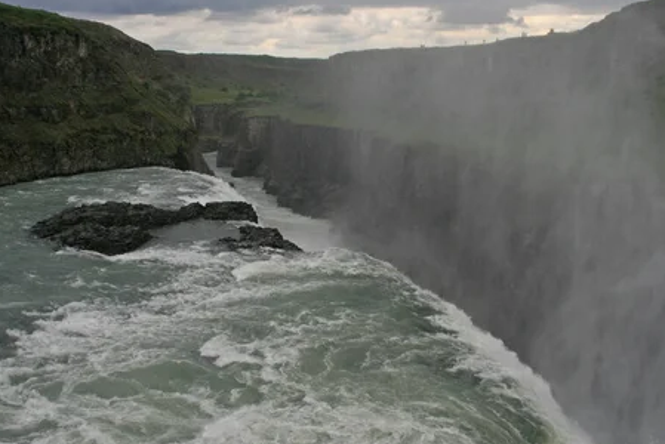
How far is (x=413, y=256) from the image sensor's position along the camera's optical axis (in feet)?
152

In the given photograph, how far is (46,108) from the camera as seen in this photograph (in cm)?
6153

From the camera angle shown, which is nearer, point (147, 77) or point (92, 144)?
point (92, 144)

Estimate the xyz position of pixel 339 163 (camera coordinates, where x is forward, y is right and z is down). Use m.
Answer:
(69.18, 0.75, -5.66)

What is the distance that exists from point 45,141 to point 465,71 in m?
42.0

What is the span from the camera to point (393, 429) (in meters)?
20.7

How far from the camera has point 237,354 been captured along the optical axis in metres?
26.0

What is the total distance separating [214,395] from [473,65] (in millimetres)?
59059

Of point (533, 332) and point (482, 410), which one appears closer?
point (482, 410)

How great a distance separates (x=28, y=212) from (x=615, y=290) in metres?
36.0

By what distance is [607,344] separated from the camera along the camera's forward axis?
29994 mm

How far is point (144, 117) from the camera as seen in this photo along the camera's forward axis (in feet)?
221

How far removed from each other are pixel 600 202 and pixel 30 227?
32259mm

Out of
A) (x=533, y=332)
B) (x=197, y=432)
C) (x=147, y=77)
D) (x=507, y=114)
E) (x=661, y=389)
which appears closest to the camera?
(x=197, y=432)

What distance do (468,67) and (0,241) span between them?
5114 centimetres

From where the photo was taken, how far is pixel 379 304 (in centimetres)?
3278

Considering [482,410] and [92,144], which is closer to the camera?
[482,410]

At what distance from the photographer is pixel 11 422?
20.6 metres

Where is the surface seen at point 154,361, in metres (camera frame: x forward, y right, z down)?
(25.02, -6.17, 4.88)

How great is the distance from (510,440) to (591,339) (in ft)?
36.3

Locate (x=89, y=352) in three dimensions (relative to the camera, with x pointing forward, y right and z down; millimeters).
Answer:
(25677, -8615, 4668)

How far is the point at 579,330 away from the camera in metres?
31.4

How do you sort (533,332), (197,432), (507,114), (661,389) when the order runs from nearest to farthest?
(197,432) < (661,389) < (533,332) < (507,114)
